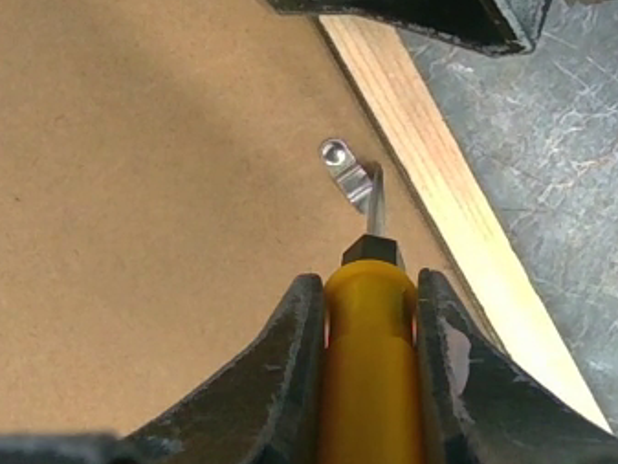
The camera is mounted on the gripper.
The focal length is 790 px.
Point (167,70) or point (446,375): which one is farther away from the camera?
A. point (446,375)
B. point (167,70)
B
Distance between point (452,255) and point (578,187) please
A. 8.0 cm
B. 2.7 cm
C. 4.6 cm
C
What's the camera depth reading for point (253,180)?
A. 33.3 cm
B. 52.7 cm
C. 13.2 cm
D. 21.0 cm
D
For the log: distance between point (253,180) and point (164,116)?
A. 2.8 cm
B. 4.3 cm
A
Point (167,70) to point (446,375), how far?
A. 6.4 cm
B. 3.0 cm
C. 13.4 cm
C
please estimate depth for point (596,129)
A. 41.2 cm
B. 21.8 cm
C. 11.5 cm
B
